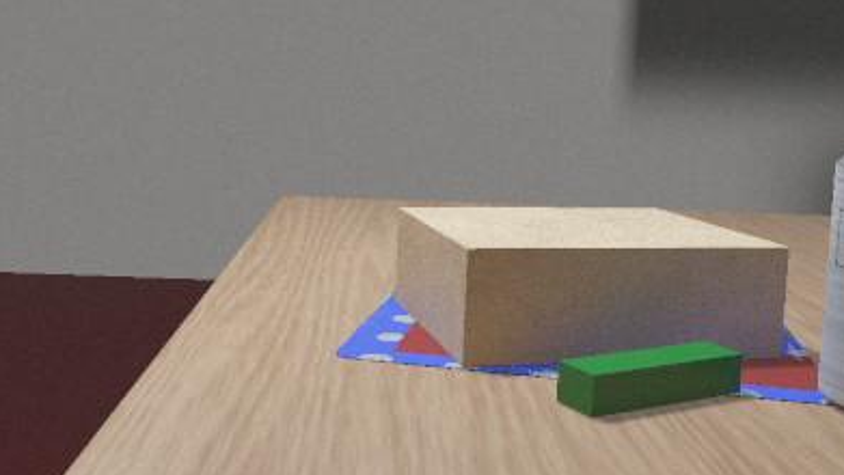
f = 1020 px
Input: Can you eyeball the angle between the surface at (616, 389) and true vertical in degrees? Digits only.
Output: 0
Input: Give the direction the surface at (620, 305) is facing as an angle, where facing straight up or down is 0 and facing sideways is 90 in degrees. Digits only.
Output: 90
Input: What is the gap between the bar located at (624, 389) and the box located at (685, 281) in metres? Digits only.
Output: 0.030
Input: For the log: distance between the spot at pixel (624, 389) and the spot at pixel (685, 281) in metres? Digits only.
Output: 0.109
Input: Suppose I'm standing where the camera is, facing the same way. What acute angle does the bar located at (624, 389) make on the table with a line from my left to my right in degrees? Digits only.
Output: 31
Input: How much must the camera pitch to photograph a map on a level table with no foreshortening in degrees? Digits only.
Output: 81
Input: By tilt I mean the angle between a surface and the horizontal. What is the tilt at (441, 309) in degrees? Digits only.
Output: 90
